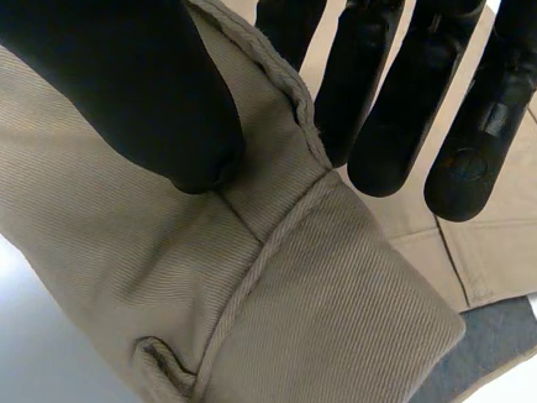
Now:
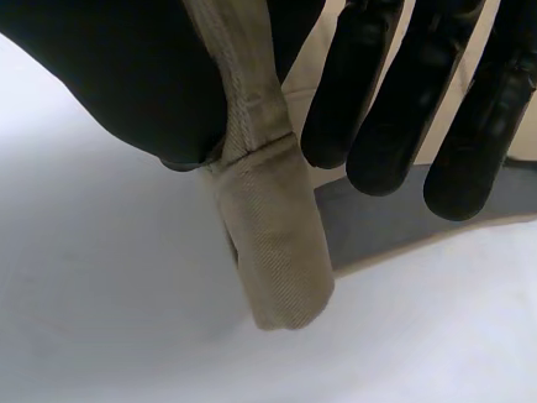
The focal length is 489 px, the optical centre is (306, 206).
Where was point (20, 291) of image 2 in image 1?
out of view
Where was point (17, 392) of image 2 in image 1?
out of view
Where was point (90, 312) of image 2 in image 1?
out of view
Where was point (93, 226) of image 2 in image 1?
out of view
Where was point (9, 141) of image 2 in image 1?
out of view
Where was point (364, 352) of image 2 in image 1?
out of view
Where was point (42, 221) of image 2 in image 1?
out of view
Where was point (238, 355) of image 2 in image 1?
out of view
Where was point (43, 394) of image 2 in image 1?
out of view
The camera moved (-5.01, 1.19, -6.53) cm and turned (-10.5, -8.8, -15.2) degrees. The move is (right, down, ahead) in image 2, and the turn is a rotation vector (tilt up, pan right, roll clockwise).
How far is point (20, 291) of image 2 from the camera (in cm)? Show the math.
Same point in image 1: out of view, so can't triangulate
Depth ≈ 19.3 cm
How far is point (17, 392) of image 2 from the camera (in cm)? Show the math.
Same point in image 1: out of view, so can't triangulate
Depth ≈ 19.0 cm
